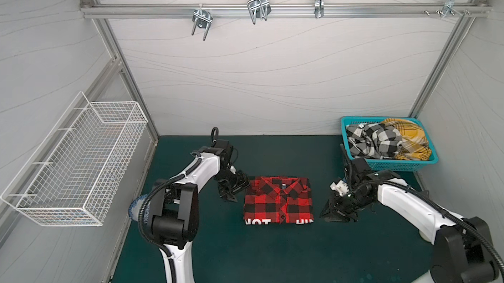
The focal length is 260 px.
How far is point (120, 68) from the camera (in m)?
0.96
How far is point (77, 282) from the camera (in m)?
0.76
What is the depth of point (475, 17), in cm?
85.4
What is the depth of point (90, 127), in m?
0.78
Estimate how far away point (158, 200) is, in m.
0.55
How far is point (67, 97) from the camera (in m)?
0.74
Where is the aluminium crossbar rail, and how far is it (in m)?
(421, 10), 0.819 m
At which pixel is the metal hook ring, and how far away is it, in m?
(319, 13), 0.805 m
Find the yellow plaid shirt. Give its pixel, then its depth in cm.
(415, 145), 107.0 cm
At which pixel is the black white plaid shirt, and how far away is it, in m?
(388, 139), 1.065 m
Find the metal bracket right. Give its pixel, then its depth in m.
(449, 8), 0.790 m
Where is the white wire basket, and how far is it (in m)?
(77, 174), 0.702 m
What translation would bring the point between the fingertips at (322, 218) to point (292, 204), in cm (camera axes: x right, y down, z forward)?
-9.2, -2.8, 10.6
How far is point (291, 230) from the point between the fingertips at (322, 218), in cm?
14.7
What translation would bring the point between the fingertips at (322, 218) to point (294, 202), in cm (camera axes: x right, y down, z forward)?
-8.3, -3.2, 12.3
